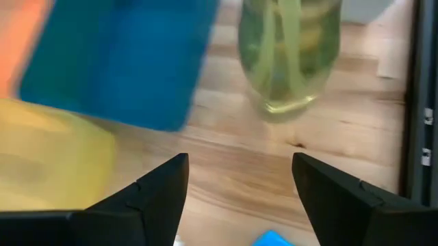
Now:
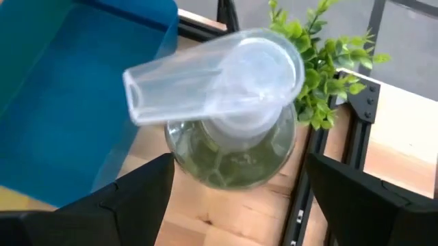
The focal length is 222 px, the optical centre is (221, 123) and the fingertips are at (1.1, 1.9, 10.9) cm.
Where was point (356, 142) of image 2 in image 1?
out of view
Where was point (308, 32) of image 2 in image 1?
out of view
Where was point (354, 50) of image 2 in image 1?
out of view
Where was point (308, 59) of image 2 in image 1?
out of view
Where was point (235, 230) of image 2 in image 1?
[335, 151]
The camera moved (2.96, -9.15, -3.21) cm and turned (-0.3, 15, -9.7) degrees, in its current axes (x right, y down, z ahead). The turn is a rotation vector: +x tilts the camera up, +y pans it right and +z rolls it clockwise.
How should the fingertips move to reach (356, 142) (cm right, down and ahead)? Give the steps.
Same point in image 1: out of view, so can't triangulate
Estimated depth ≈ 29.5 cm
Right of the camera ≈ 18.2 cm
Down from the camera ≈ 2.5 cm
Offset = (right, down, depth) − fingertips = (18.2, 2.5, 29.5) − (1.1, 1.9, 10.9) = (17.1, 0.6, 18.6) cm
Would closing now pinch that exact spot? no
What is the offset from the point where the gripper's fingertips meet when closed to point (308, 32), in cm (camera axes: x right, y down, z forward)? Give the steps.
Same point in image 1: out of view, so can't triangulate
Estimated depth ≈ 18.4 cm
Right of the camera = (x − centre x) × depth ÷ focal length = (308 − 221) × 18.4 ÷ 222 = 7.2 cm
Down from the camera = (y − centre y) × depth ÷ focal length = (32 − 123) × 18.4 ÷ 222 = -7.5 cm
Offset = (right, down, depth) − fingertips = (7.2, -7.5, 18.4) − (1.1, 1.9, 10.9) = (6.1, -9.4, 7.5) cm
Would closing now pinch that exact spot? no
